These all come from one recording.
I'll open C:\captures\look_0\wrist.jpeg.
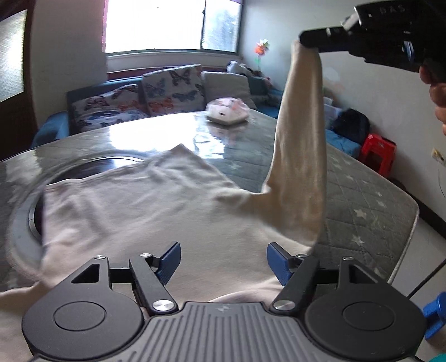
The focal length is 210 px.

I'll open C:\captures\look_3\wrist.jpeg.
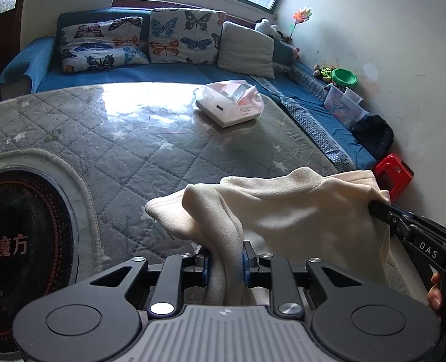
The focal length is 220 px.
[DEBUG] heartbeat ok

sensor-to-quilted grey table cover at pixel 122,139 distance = 29.5 cm
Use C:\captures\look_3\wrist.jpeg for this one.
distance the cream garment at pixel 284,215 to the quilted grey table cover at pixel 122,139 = 24.7 cm
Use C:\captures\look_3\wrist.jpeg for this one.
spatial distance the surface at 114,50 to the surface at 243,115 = 130.6 cm
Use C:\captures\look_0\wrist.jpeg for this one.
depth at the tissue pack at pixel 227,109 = 54.9 cm
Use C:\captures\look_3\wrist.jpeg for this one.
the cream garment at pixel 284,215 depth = 19.4 cm
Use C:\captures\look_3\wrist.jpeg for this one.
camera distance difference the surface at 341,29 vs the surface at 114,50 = 50.8 cm
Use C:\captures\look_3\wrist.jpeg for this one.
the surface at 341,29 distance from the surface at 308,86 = 82.2 cm
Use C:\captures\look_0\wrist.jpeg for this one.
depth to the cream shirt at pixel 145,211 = 25.3 cm
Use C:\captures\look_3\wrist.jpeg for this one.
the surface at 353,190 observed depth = 20.3 cm
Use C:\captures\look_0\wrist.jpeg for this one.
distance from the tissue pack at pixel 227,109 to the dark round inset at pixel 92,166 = 38.5 cm
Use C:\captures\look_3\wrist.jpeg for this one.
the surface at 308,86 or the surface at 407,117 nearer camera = the surface at 407,117
